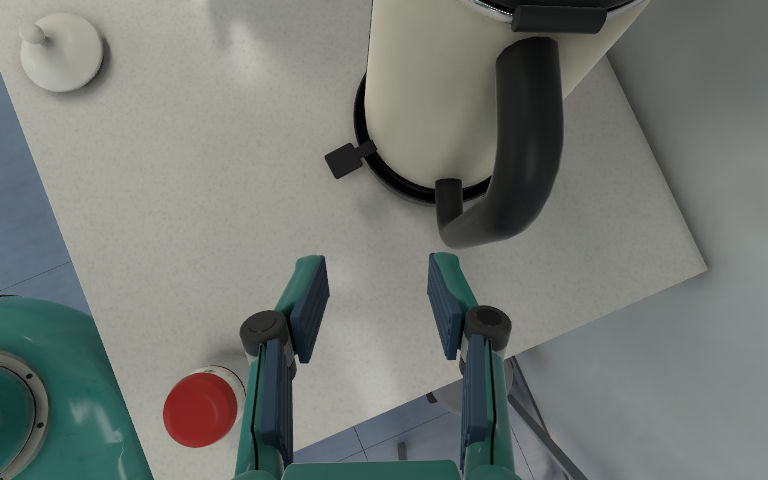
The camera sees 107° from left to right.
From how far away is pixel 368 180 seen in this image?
31.2 centimetres

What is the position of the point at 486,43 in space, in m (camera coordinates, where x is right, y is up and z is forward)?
(0.041, 0.078, 0.114)

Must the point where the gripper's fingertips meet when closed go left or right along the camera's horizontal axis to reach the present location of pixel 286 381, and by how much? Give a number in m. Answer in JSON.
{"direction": "left", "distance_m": 0.027}

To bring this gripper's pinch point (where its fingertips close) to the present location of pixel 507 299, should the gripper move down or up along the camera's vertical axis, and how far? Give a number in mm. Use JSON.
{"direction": "down", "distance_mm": 40}

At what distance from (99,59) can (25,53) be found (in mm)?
70

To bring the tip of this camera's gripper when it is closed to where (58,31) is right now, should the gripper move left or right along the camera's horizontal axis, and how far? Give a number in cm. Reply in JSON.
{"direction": "left", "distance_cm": 33.1}

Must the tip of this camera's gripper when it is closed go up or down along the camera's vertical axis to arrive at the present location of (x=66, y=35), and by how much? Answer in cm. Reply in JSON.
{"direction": "up", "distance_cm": 23.4}

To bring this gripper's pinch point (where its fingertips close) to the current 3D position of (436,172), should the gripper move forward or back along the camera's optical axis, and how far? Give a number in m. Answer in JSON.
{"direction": "forward", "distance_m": 0.105}

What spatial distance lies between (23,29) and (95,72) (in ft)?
0.180

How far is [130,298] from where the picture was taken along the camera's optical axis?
1.002 feet

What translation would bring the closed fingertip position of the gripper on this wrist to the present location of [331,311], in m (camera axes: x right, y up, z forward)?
(-0.052, -0.052, 0.171)

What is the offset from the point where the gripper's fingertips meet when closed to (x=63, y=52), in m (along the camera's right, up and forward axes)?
(-0.325, 0.215, 0.162)

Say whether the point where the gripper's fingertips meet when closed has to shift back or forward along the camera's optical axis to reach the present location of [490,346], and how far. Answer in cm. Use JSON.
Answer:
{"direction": "back", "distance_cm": 4.6}

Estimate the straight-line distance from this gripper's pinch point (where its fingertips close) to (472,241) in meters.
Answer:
0.066

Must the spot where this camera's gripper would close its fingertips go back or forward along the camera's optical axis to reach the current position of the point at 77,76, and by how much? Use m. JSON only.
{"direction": "forward", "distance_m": 0.169}

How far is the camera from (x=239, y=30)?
0.319 metres

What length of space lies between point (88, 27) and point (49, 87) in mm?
76

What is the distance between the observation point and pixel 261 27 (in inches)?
12.58

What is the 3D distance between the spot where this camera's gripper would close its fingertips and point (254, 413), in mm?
72

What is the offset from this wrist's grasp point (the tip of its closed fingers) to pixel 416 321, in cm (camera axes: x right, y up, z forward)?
(3.7, -6.3, 17.1)
